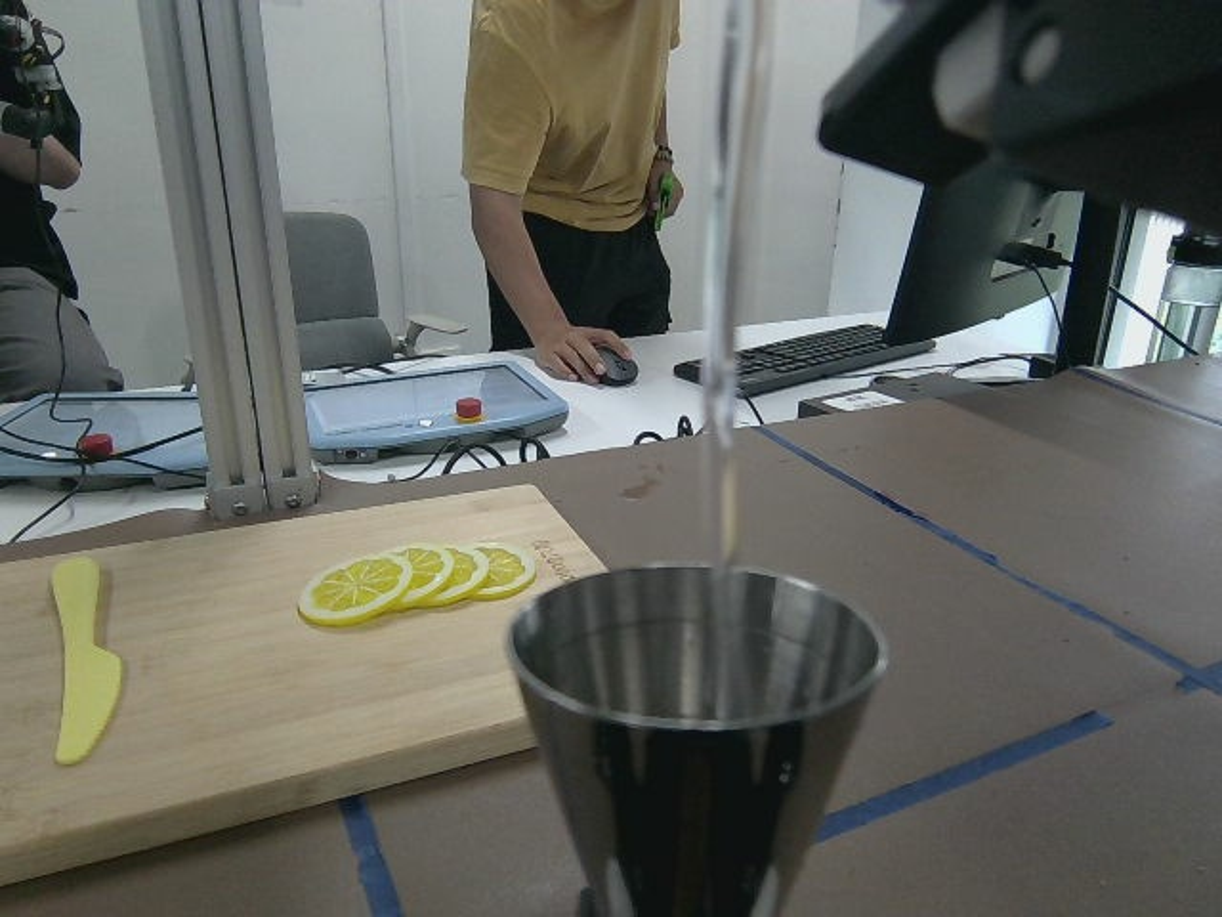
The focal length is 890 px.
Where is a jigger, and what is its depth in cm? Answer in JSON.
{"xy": [695, 736], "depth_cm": 9.8}
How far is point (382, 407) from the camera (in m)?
1.035
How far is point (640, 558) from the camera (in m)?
0.547
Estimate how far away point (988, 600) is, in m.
0.507
